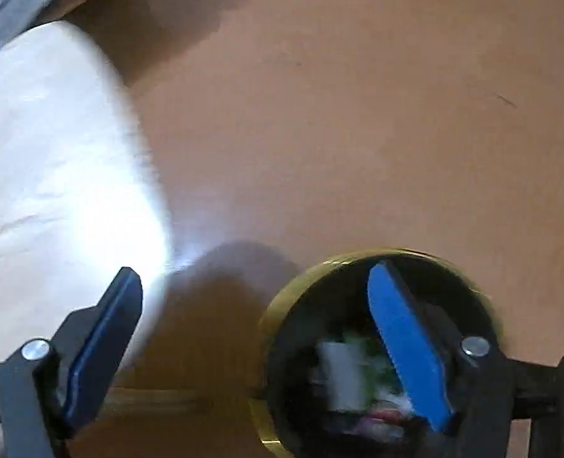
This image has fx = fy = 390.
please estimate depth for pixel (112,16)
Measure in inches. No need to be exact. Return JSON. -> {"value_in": 49}
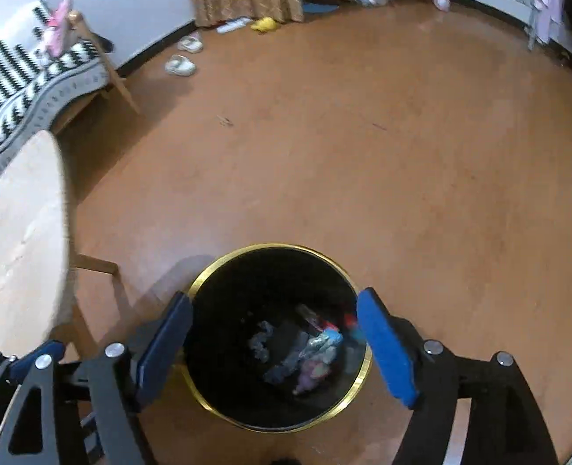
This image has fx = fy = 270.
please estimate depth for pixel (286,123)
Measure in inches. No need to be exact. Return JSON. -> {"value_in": 33}
